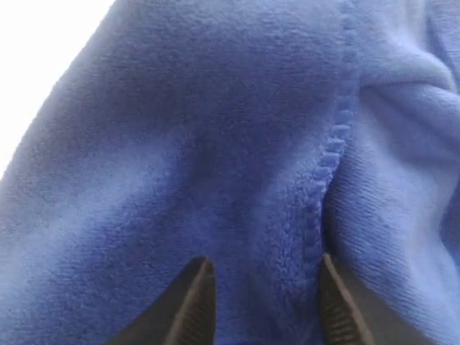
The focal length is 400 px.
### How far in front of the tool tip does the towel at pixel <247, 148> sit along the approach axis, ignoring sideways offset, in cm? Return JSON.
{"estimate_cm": 2.3}

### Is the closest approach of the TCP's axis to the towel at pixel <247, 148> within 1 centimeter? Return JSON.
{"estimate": false}

